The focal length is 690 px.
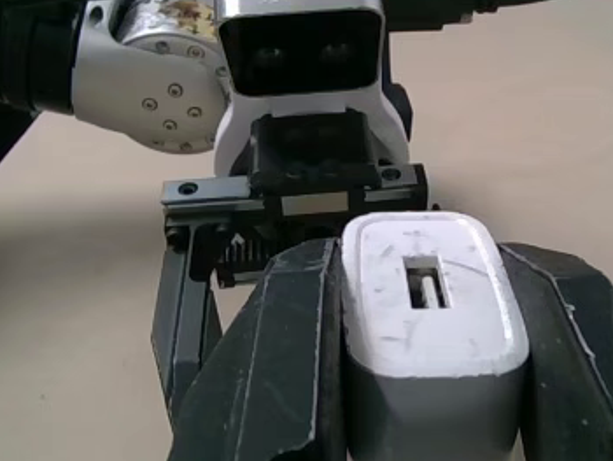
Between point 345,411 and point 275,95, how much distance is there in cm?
14.3

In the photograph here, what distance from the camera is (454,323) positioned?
0.080 m

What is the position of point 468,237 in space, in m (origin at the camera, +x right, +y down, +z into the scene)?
(0.022, 0.001, 0.094)

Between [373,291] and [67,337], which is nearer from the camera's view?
[373,291]

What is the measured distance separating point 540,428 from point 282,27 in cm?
13.3

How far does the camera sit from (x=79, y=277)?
28.3cm

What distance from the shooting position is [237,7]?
17.4cm

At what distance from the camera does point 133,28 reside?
26.7cm

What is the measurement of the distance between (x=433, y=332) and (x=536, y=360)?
12 mm

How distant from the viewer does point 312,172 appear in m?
0.197

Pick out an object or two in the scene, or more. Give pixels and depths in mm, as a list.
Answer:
- white charger (431, 374): 75 mm

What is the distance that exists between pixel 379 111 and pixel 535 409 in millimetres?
157

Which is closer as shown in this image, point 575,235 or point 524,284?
point 524,284

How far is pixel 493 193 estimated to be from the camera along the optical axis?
0.322m

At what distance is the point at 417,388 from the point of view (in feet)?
0.247

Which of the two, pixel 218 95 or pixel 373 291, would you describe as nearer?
pixel 373 291

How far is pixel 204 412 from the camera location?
6.3cm

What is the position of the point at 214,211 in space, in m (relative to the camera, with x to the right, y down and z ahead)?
(-0.025, -0.005, 0.194)
